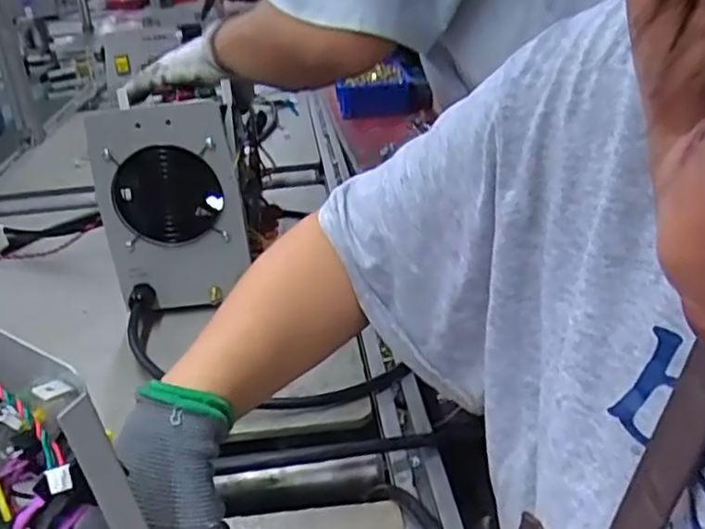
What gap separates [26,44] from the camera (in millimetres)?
2114

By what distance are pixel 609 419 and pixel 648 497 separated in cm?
3.6

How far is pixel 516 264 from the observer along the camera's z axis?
332mm

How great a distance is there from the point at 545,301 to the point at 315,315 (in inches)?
5.78

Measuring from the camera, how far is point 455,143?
353 millimetres

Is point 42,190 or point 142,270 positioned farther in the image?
point 42,190

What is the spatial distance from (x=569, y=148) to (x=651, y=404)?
0.106 metres

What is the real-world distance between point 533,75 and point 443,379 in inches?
8.21

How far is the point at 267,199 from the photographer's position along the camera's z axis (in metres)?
1.022

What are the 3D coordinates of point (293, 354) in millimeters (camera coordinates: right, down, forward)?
(-35, 53, 405)

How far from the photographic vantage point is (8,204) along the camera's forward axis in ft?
3.880

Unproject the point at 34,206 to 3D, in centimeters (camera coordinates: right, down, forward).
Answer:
(-56.7, -10.3, 119.2)

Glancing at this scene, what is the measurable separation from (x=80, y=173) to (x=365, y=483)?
914 millimetres

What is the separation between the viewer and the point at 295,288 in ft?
1.315

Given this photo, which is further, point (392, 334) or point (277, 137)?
point (277, 137)

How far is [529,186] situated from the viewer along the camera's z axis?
0.311 m

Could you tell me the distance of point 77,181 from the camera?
4.006 ft

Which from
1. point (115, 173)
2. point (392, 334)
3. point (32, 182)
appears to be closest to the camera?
point (392, 334)

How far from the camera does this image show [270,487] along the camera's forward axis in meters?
0.570

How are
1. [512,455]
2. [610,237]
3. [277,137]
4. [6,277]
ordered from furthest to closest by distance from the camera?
[277,137] > [6,277] > [512,455] > [610,237]

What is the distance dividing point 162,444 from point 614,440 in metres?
0.208

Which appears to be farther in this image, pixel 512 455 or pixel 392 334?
pixel 392 334

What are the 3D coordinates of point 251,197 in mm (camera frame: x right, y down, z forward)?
(-155, -103, 1046)
